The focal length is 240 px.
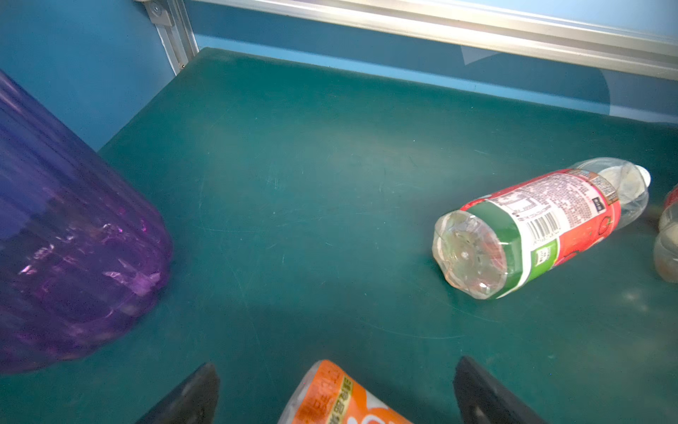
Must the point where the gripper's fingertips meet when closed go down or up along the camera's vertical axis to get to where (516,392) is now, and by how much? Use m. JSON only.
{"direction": "down", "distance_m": 0.041}

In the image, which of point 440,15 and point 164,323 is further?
point 440,15

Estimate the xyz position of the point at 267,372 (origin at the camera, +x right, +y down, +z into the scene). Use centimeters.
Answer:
(-3.9, 7.7, 13.8)

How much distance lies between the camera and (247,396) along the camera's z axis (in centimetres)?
13.1

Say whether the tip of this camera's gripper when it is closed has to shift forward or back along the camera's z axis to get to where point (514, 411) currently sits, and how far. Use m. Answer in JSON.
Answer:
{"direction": "back", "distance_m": 0.028}

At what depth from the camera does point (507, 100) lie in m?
0.333

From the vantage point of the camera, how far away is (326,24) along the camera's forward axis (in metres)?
0.302

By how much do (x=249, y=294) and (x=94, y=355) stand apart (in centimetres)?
8.8

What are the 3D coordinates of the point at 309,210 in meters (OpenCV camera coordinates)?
(-0.022, -0.015, 0.202)

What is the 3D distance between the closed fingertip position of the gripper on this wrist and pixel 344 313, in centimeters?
6.6

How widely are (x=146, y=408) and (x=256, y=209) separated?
0.131 m

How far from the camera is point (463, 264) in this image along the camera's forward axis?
154 millimetres

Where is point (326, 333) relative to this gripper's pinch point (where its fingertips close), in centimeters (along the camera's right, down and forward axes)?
(-0.5, 1.1, 5.8)

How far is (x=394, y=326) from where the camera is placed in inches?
6.22

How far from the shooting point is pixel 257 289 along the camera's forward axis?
0.163 meters

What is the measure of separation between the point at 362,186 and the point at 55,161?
19.0 centimetres

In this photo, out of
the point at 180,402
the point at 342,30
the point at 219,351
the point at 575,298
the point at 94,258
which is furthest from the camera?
the point at 342,30

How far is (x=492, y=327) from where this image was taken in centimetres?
16.3

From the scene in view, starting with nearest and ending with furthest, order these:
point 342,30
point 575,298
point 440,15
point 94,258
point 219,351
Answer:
point 94,258, point 219,351, point 575,298, point 440,15, point 342,30

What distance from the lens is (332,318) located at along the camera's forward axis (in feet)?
0.516

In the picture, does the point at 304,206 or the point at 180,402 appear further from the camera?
the point at 304,206

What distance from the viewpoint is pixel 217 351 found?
0.465 ft

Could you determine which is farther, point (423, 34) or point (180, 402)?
point (423, 34)

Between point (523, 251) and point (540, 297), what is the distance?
0.081m

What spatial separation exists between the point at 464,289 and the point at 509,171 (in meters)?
0.167

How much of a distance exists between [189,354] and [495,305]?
207 millimetres

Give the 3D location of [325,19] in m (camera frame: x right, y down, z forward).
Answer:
(-0.011, -0.217, 0.261)
